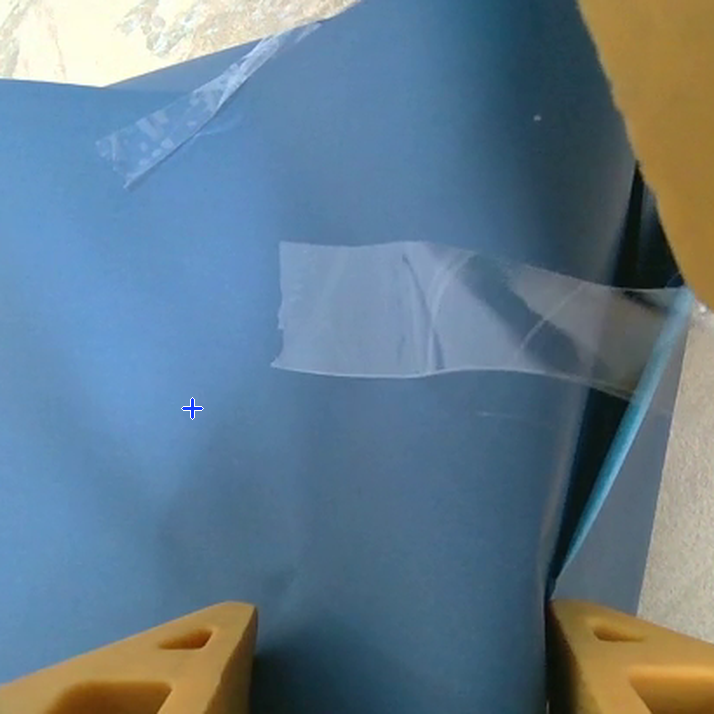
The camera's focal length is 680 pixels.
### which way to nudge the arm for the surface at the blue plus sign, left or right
Left.

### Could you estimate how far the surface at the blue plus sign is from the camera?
107 mm.

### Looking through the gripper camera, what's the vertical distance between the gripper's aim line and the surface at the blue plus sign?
22 mm up.

